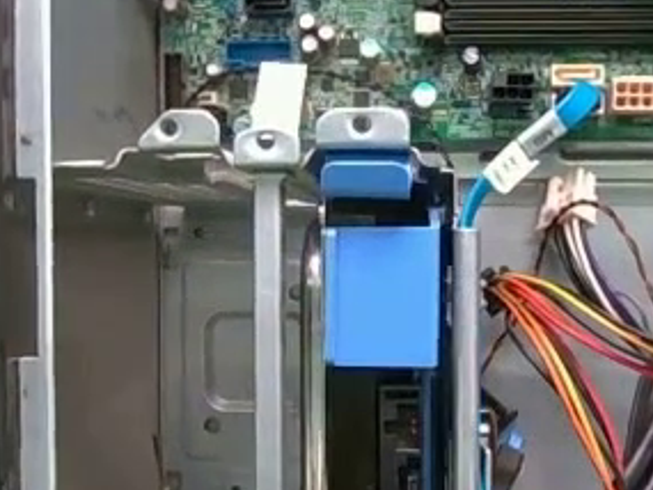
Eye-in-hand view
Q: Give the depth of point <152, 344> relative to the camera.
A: Estimated at 31.7cm.
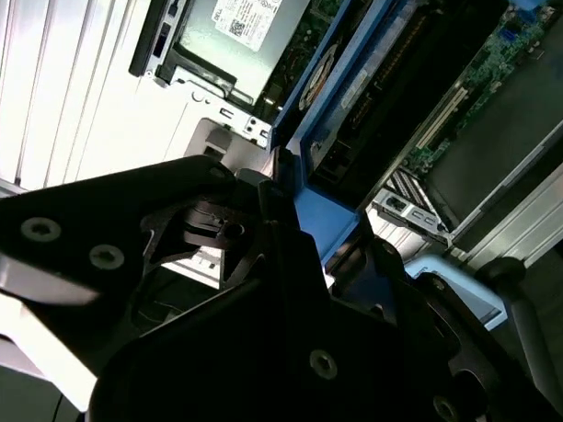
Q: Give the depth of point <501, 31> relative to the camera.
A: Estimated at 39.8cm.
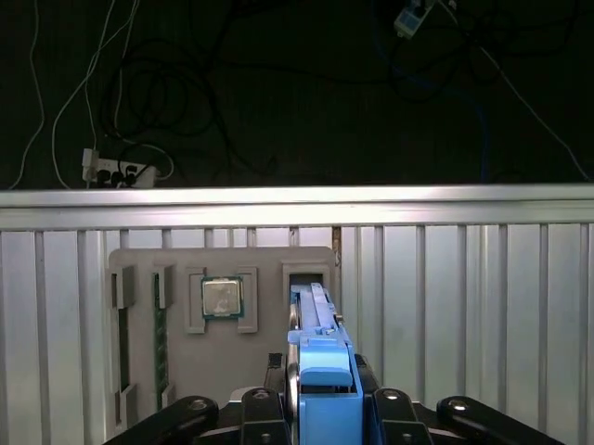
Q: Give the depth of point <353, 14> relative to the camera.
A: Estimated at 116.2cm.
